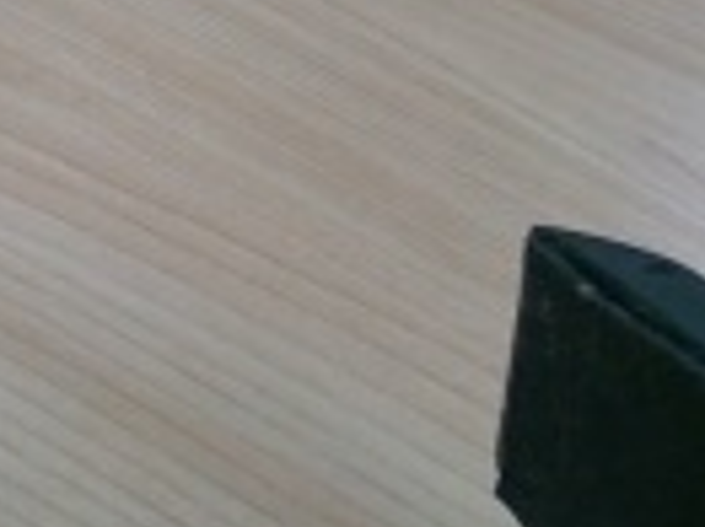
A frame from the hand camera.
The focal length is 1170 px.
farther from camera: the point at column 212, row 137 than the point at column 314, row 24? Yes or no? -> no
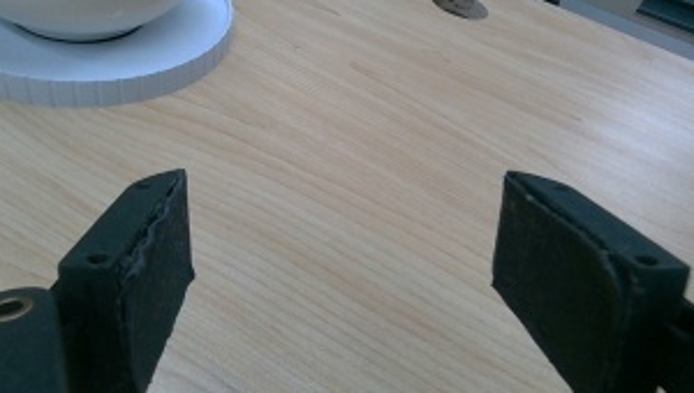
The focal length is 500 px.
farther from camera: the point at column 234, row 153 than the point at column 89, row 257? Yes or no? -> yes
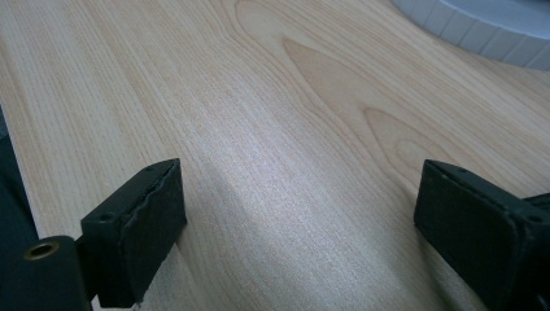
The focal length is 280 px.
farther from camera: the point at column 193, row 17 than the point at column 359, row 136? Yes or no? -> yes
